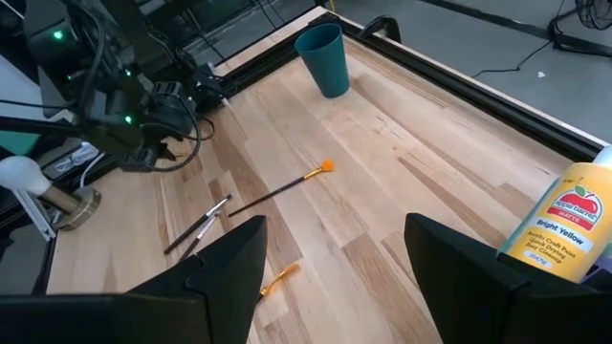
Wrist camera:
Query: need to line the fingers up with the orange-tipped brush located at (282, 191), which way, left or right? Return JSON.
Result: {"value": "left"}
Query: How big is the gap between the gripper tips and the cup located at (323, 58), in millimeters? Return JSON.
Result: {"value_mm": 443}
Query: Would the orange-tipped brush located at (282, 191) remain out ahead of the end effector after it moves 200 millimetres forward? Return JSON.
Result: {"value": true}
